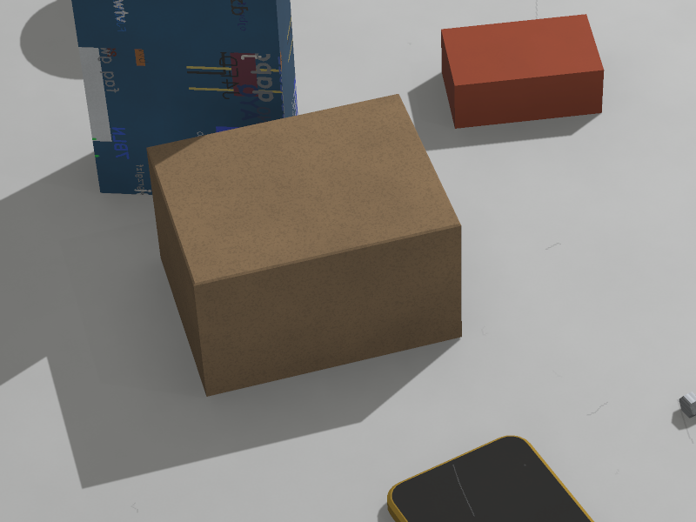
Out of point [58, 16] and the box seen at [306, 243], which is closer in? box seen at [306, 243]
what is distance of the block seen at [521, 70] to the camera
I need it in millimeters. 1122
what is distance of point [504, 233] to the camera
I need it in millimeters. 1081
